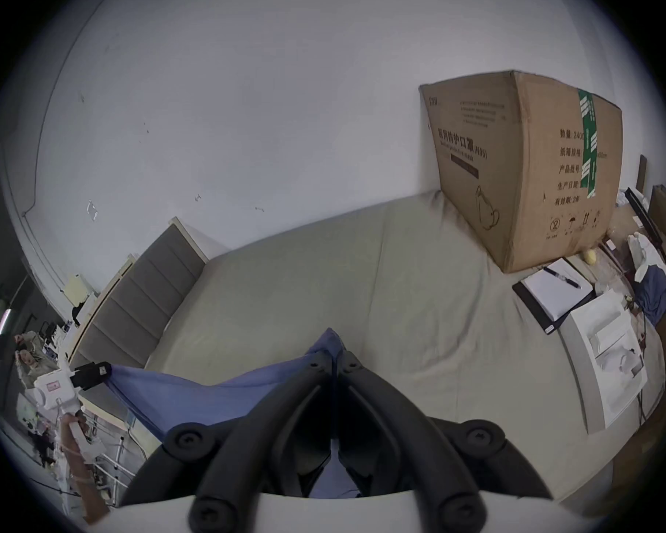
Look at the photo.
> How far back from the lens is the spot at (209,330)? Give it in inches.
Roughly 27.7 in
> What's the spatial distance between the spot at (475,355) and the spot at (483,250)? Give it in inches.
Roughly 13.4 in
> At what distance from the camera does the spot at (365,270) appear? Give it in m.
Roughly 0.652 m
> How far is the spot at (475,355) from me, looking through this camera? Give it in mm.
Roughly 343 mm
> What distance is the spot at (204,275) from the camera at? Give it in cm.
Roughly 110.8 cm
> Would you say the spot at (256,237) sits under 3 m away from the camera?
Yes
